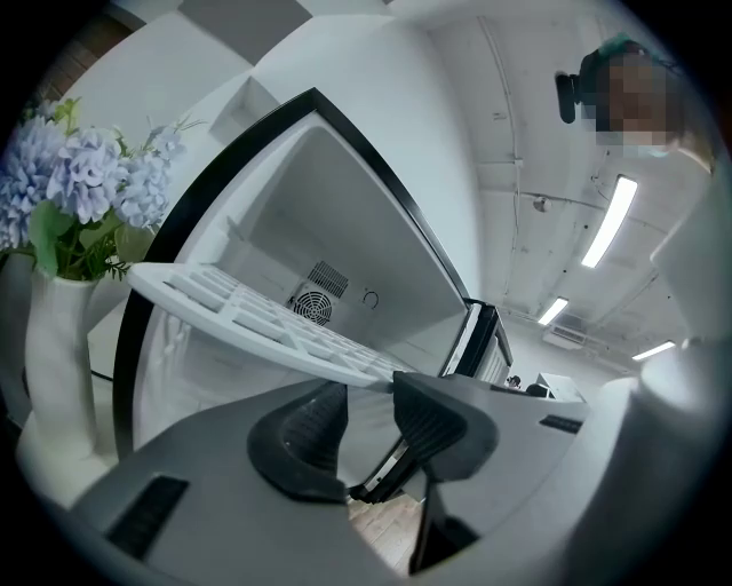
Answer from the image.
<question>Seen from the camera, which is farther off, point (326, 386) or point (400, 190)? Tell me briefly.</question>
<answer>That would be point (400, 190).</answer>
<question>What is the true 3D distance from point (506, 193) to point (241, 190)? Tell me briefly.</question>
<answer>Roughly 92.3 inches in a straight line.</answer>
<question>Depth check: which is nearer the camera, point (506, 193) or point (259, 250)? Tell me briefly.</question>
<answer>Point (259, 250) is the nearer one.</answer>
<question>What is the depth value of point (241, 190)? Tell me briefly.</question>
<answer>It's about 3.7 inches away.</answer>
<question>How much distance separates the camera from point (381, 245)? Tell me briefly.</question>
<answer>It's roughly 9.6 inches from the lens.</answer>
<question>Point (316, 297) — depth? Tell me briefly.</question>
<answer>Roughly 13.0 inches.</answer>
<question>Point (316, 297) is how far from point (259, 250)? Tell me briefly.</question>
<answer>Best guess: 5.4 inches.</answer>
